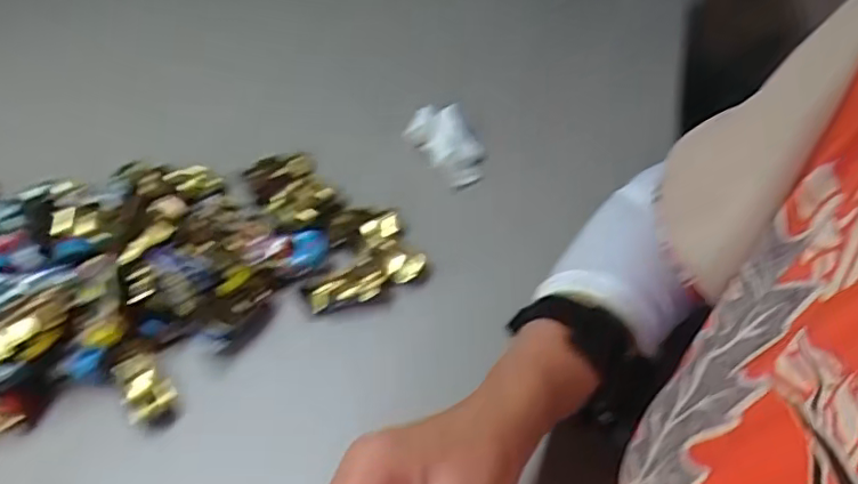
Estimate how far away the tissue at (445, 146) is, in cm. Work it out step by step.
Opposite edges: (418, 109), (481, 179)
Actual size: about 8.9 cm
Size in pixels = sqrt((481 - 418)^2 + (179 - 109)^2) = 94 px
Focal length: about 660 px
Depth = focal length * actual size / size in pixels = 660 * 8.9 / 94 = 62.5 cm
